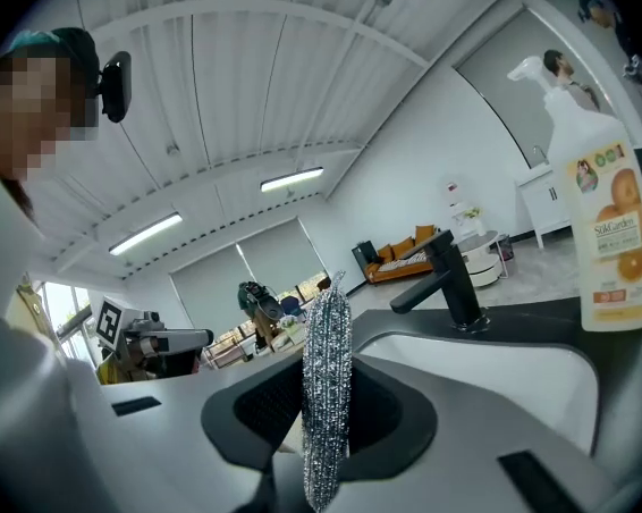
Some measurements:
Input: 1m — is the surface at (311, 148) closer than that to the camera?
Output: no
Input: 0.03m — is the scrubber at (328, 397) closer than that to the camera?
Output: no
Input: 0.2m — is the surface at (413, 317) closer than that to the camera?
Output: no
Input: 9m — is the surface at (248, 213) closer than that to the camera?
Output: yes
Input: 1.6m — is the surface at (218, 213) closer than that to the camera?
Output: no
